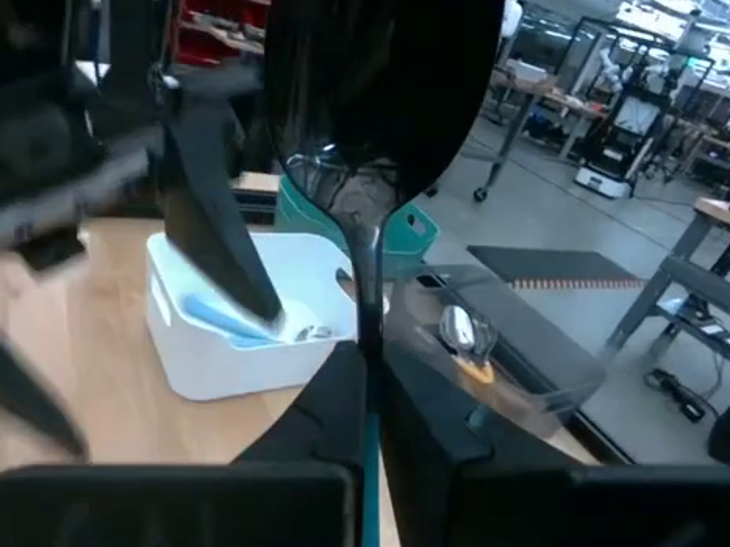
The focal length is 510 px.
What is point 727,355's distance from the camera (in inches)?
102.48

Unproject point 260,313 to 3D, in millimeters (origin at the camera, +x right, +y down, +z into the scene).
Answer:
(-36, 13, 167)

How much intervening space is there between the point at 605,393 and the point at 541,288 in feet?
2.88

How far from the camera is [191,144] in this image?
173 mm

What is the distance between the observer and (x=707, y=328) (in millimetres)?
2706

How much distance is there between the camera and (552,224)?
413.3 cm

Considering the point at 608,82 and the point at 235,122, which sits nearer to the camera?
the point at 235,122

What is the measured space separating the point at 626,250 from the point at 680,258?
1.56 meters

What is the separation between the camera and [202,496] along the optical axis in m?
0.03

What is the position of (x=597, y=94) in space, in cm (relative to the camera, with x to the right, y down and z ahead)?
(225.1, -174.7, 512.0)

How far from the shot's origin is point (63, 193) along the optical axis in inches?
6.34

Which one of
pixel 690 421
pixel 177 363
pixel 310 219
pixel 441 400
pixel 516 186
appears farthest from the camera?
pixel 516 186

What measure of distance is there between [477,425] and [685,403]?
9.517 feet

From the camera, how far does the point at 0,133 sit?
0.480 ft

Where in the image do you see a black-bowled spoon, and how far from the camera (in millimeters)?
(380, 97), 97 millimeters

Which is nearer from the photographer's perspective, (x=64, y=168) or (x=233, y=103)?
(x=64, y=168)

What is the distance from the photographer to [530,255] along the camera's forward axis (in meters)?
3.51

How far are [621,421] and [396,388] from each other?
245.6 cm
